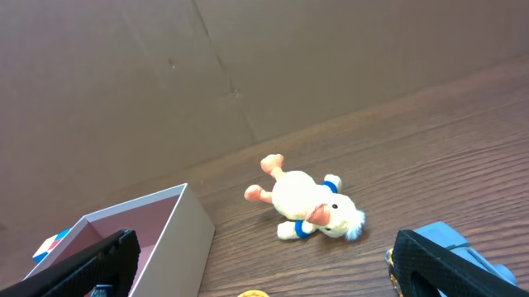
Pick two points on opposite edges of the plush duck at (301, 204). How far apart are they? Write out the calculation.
Actual span ≈ 15.2 cm
Edge pixels: (251, 185), (361, 227)
Span in the image = √((361 − 251)² + (227 − 185)²) = 118 px
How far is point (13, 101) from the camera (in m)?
0.62
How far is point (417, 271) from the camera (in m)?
0.08
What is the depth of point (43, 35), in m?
0.55
